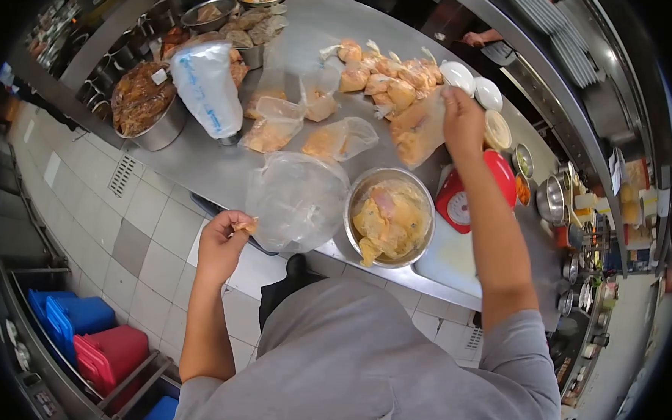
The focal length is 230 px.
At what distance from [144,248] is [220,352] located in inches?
55.61

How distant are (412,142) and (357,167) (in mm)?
182

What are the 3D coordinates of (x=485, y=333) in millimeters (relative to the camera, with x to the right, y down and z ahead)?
(224, 184, 259)

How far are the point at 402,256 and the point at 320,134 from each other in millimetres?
344

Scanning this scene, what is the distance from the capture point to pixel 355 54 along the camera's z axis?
2.031 feet

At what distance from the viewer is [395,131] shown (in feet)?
1.51

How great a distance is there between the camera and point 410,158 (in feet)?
1.51

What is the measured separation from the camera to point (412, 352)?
0.26 metres

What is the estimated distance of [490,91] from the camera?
2.390 feet

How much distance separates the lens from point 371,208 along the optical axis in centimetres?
53.0

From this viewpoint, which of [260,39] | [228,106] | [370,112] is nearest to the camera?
[228,106]

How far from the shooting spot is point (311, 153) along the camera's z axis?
1.832ft

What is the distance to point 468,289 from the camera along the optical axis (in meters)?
0.60

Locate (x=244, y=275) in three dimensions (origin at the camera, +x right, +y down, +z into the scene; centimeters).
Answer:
(-57.8, 41.5, 136.9)

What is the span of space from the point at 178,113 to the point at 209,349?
51.9cm

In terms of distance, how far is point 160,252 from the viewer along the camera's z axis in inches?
47.29

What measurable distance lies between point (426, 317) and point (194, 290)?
1.67 m

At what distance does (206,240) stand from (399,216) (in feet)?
1.52

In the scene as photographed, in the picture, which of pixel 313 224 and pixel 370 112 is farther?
pixel 370 112

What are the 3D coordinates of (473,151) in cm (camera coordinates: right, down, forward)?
(21.0, -8.9, 30.4)

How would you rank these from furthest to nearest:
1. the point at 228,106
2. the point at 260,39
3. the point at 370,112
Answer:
the point at 370,112 > the point at 260,39 > the point at 228,106

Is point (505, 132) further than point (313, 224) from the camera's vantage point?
Yes
